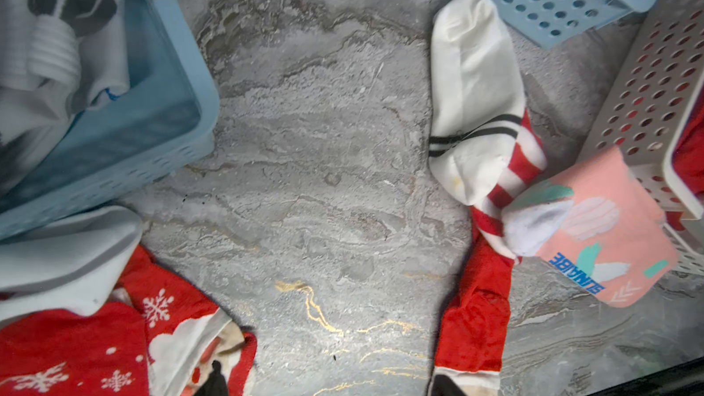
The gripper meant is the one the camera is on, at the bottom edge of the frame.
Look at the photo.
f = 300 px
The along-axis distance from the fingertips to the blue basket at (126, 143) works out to 15.0 centimetres.
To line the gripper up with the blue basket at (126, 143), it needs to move 14.4 centimetres left.
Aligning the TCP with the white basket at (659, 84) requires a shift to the right.
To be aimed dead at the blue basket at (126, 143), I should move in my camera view up.
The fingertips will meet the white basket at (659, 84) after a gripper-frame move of 30.9 centimetres right, 7.4 centimetres up and 24.1 centimetres forward.
